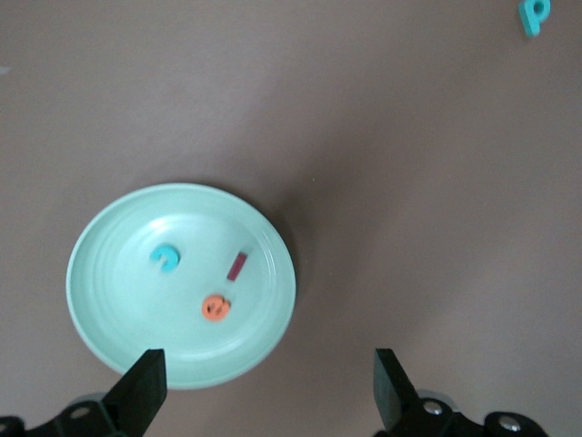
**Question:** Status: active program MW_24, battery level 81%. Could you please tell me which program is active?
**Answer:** The active program is MW_24.

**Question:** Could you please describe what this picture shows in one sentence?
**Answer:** A light turquoise plate holding a few small colourful pieces sits on a plain greyish-brown surface, with a blue piece off in one corner and two dark gripper fingers at the bottom edge.

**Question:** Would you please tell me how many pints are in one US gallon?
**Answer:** Eight pints

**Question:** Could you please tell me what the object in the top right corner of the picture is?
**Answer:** It is a blue piece shaped like the letter P.

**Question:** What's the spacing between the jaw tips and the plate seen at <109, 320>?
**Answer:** about 22.6 cm

